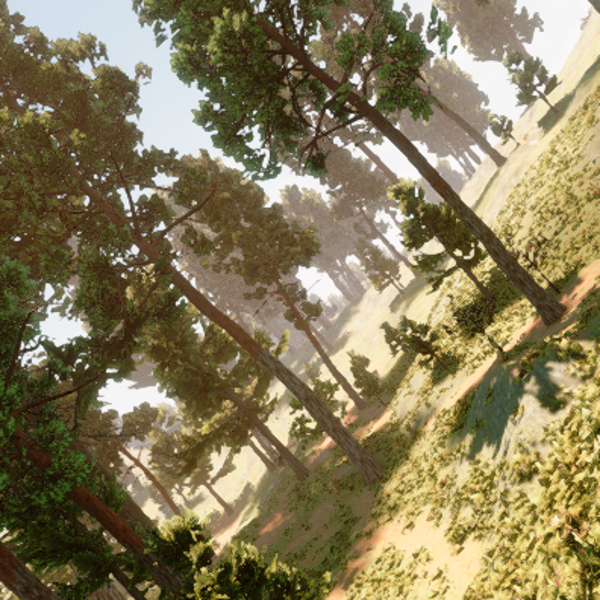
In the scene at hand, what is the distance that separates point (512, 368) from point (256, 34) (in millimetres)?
12578

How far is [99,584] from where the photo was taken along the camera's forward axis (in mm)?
18909

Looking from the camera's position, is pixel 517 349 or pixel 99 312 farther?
pixel 99 312

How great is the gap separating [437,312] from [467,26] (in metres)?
61.3

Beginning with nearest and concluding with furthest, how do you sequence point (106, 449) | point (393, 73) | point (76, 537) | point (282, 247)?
point (393, 73) < point (76, 537) < point (282, 247) < point (106, 449)

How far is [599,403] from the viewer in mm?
7487

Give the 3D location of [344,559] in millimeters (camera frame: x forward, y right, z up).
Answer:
(17885, 1790, -10322)

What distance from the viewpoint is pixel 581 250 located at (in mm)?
22009

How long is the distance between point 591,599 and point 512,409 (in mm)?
7268

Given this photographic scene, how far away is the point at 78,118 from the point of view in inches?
1136

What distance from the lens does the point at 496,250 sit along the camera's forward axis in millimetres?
17635

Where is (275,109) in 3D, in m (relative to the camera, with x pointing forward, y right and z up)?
(20.60, -0.85, 7.33)

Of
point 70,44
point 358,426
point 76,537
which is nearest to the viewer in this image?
point 76,537

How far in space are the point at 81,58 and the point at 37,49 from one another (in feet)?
8.92

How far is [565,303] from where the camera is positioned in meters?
18.2

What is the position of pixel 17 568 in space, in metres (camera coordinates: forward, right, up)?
(12.57, -7.37, -7.12)

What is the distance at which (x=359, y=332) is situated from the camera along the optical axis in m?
73.0

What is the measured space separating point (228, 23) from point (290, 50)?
3.67 m

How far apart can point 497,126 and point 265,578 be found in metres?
43.1

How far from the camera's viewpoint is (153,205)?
2767cm

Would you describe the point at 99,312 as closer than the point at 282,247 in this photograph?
Yes

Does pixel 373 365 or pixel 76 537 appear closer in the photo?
pixel 76 537

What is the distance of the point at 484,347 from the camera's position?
76.1 feet
